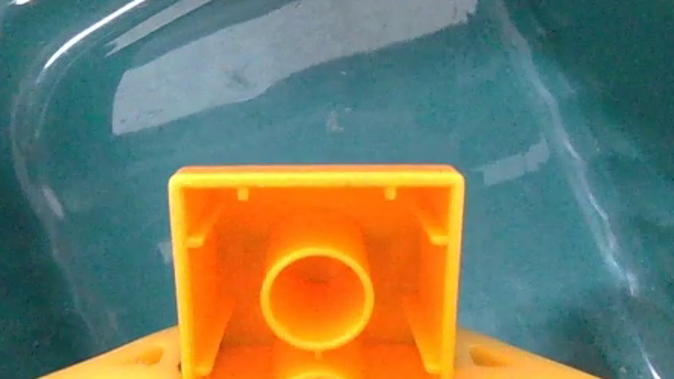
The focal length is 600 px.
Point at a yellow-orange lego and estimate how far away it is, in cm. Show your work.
Pixel: (317, 274)
Edge pixels: (180, 329), (454, 329)
Span in pixels = 454 - 180 = 274 px
Actual span ≈ 3.2 cm
Depth = focal length * actual span / span in pixels = 600 * 3.2 / 274 = 7.0 cm
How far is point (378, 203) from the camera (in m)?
0.075
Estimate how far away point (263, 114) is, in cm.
15.8
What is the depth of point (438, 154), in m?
0.152
